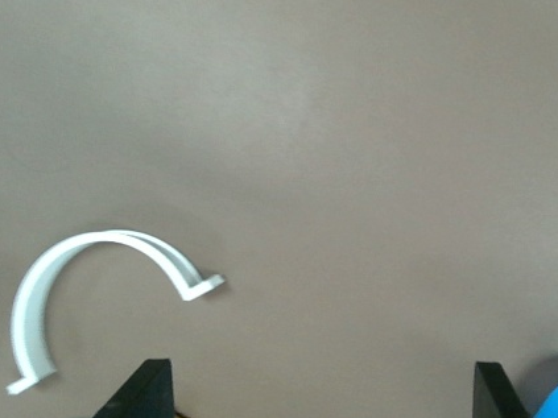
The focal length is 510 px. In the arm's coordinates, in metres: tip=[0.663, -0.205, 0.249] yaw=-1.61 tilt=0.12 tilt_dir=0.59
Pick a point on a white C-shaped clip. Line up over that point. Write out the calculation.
White C-shaped clip: at (32, 358)
Where the gripper would land: (365, 274)
Error right in the image ≈ -0.280 m
Error up in the image ≈ -0.069 m
Image right, in the arm's axes = (cos(yaw), sin(yaw)) = (cos(-1.61), sin(-1.61)) = (-0.039, -0.999)
Image up, in the arm's axes = (-sin(yaw), cos(yaw)) = (0.999, -0.039)
Move = error right × image right + error up × image up = -0.280 × (-0.039, -0.999) + (-0.069) × (0.999, -0.039) = (-0.058, 0.282) m
Goal = tip + move = (0.663, -0.205) + (-0.058, 0.282) = (0.605, 0.077) m
Distance to move = √((-0.058)² + 0.282²) = 0.288 m
Lined up already (within 0.02 m)? 0.288 ≥ 0.02, so no
